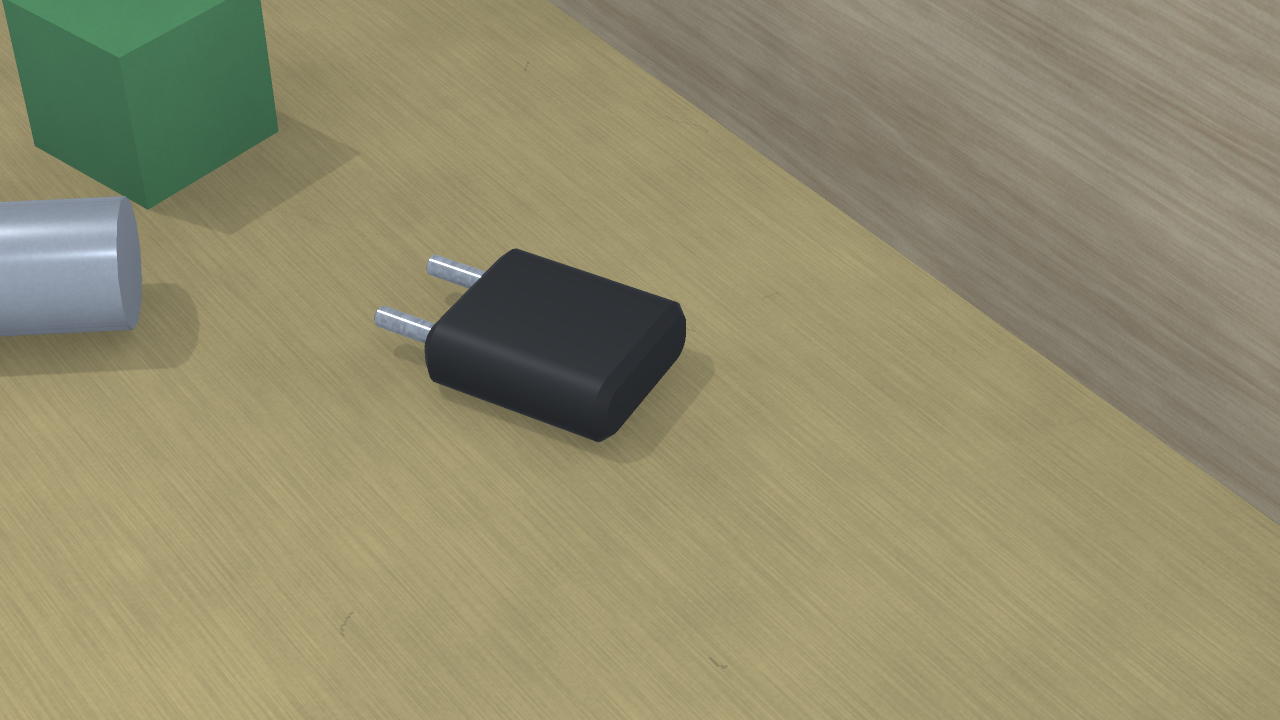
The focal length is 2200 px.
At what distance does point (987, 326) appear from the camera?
44.6 centimetres

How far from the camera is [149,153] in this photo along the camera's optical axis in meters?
0.473

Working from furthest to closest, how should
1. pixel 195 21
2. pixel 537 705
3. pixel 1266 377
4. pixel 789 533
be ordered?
1. pixel 195 21
2. pixel 1266 377
3. pixel 789 533
4. pixel 537 705

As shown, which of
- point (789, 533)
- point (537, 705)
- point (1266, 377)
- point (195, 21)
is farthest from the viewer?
point (195, 21)

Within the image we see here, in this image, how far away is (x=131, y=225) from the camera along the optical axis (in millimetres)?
447

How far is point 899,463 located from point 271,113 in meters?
0.173

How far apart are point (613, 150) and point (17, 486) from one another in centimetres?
15.6

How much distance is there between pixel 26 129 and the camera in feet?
1.652

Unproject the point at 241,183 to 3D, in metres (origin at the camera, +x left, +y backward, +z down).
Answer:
(0.088, -0.487, -0.039)

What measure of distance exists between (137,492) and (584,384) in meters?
0.086

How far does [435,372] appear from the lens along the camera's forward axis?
0.427 meters

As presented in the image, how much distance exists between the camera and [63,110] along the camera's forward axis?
48.1cm

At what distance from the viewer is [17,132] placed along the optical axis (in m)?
0.503

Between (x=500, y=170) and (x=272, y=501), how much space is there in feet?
0.369

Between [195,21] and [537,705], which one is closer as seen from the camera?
[537,705]

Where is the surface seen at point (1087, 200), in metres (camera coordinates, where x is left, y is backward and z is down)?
(-0.092, -0.450, -0.033)

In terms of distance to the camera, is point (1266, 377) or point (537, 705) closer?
point (537, 705)

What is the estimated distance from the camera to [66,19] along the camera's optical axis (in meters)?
0.466

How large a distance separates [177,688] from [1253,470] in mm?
216

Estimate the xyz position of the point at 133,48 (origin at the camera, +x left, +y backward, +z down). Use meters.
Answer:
(0.105, -0.457, -0.065)

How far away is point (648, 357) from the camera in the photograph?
42.2cm

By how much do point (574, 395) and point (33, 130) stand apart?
16.0 centimetres

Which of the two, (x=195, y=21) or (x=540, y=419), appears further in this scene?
(x=195, y=21)
